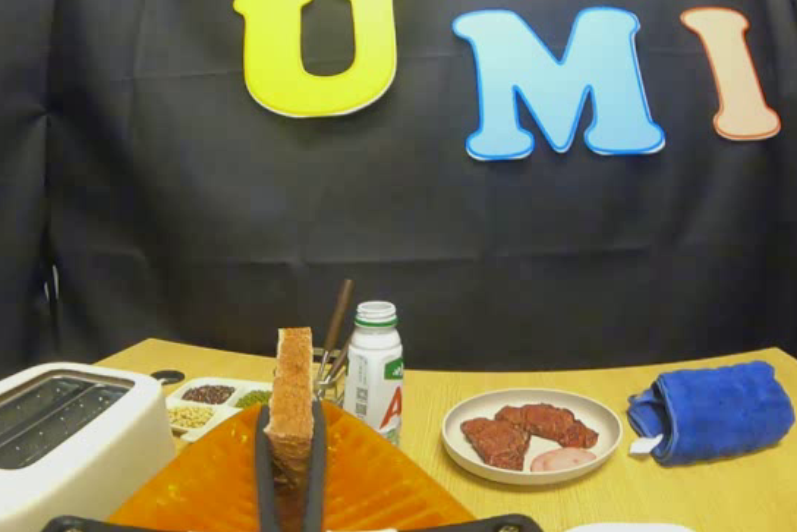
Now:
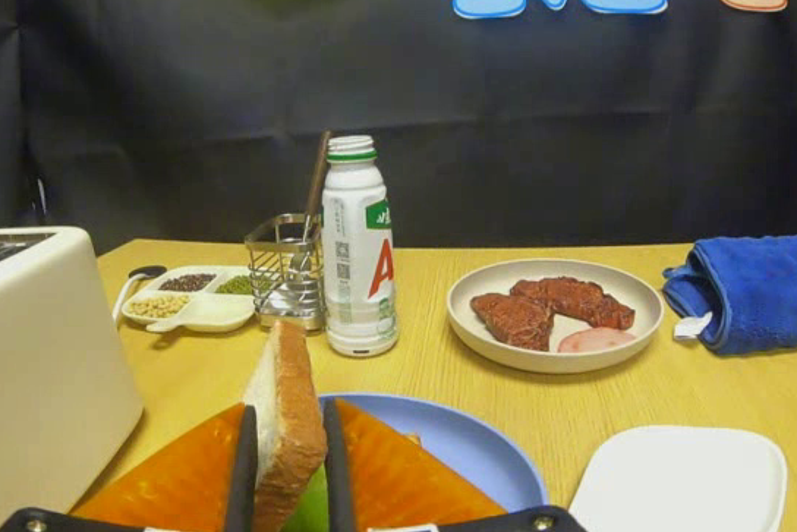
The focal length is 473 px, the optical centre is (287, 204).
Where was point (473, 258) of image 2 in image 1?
[466, 386]
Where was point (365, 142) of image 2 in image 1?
[388, 311]
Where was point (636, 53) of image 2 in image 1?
[630, 192]
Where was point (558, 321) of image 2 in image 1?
[534, 442]
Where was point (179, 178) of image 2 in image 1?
[196, 286]
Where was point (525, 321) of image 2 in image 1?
[505, 444]
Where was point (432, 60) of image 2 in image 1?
[442, 198]
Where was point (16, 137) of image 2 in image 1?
[37, 223]
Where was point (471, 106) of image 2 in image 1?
[473, 242]
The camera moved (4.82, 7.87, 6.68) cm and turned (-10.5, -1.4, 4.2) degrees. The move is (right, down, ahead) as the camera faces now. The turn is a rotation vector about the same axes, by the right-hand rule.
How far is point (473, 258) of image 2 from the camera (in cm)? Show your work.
In image 1: (466, 386)
Lens distortion: too large to triangulate
Depth ≈ 56.9 cm
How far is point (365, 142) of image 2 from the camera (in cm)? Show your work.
In image 1: (388, 311)
Lens distortion: too large to triangulate
Depth ≈ 35.8 cm
